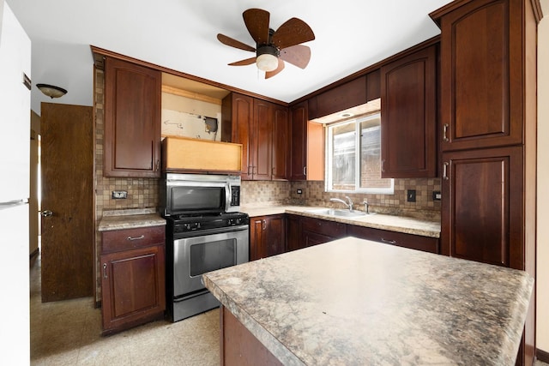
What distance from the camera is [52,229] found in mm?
2592

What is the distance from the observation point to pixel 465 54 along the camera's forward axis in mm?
1587

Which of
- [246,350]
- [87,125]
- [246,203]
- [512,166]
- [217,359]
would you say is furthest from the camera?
[246,203]

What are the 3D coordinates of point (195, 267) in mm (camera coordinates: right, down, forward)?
(-752, 797, 2305)

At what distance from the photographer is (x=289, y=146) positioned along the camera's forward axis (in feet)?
11.7

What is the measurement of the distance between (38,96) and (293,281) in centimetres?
442

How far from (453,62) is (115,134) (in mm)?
2788

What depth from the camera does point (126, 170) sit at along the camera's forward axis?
2.32 m

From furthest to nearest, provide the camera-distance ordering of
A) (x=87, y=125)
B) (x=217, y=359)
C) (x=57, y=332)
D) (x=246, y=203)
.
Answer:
(x=246, y=203)
(x=87, y=125)
(x=57, y=332)
(x=217, y=359)

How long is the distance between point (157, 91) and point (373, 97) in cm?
221

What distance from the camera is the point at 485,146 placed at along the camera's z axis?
1.49m

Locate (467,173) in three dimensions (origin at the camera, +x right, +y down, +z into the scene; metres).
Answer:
(1.25, -0.06, 1.57)

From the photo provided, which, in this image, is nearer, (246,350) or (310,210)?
(246,350)

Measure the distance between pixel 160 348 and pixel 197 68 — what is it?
99.1 inches

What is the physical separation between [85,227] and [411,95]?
361 centimetres

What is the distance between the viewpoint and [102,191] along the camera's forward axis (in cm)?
245

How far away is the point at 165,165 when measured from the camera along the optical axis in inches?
96.8

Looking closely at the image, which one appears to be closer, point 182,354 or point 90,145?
point 182,354

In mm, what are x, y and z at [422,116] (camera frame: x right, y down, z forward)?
(1252, -566, 2057)

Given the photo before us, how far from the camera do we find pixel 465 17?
1589 mm

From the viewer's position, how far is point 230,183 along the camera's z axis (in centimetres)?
275

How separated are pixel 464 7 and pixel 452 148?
0.91m
